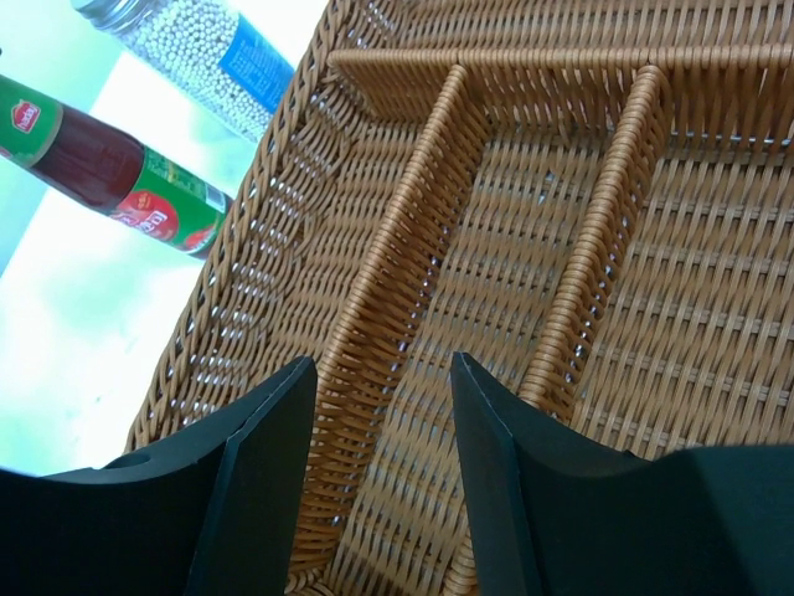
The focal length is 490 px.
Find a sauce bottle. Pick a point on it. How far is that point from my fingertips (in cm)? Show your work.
Where the fingertips would meet: pixel (382, 365), depth ≈ 14.9 cm
Sauce bottle: pixel (89, 160), depth ≈ 27.3 cm
Forward = object depth − fingertip depth = 27.3 − 14.9 = 12.4 cm
Right of the fingertips ≈ -17.0 cm
Down from the fingertips ≈ -9.9 cm
Straight-line distance = √(forward² + right² + down²) = √(12.4² + (-17.0)² + (-9.9)²) = 23.3 cm
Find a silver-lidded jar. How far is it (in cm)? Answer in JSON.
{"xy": [202, 44], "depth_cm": 26.0}
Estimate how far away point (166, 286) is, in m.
0.382
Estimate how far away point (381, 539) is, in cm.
22.9
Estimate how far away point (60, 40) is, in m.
0.568
